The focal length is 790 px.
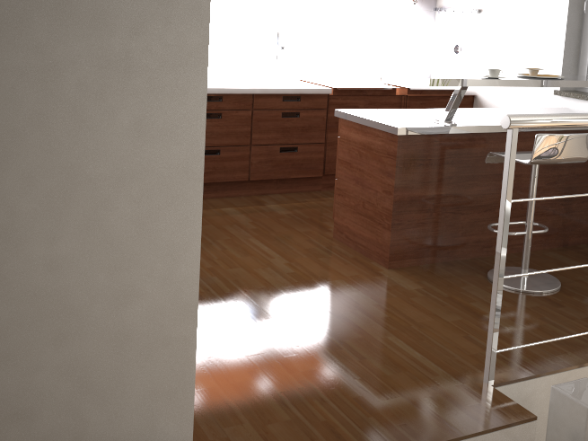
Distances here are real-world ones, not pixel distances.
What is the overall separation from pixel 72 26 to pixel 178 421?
123 cm

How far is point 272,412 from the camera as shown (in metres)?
2.83

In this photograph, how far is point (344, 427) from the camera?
9.07ft

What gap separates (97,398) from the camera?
2370 millimetres

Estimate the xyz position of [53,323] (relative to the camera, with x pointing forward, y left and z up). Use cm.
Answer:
(225, 66, -28)

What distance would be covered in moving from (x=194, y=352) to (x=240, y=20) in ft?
13.3

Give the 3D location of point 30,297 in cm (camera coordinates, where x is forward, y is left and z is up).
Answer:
(220, 71, -20)

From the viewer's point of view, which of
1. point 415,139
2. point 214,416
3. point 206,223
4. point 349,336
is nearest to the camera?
point 214,416

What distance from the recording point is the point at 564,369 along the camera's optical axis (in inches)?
129

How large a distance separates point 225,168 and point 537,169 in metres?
2.33

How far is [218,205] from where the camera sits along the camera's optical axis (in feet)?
18.0

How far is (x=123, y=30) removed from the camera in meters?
2.11

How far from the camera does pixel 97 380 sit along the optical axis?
92.7 inches

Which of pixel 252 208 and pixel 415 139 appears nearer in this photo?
pixel 415 139

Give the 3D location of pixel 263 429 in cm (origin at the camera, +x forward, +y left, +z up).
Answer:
(272, 10, -69)

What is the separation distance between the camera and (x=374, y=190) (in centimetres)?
442

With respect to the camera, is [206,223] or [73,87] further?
[206,223]

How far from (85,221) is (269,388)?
43.7 inches

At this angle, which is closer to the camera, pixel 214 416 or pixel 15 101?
pixel 15 101

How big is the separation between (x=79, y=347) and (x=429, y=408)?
129cm

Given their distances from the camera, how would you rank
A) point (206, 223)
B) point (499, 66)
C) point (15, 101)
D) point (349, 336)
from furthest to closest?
1. point (499, 66)
2. point (206, 223)
3. point (349, 336)
4. point (15, 101)

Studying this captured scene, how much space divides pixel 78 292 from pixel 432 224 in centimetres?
258

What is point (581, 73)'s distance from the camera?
5594mm
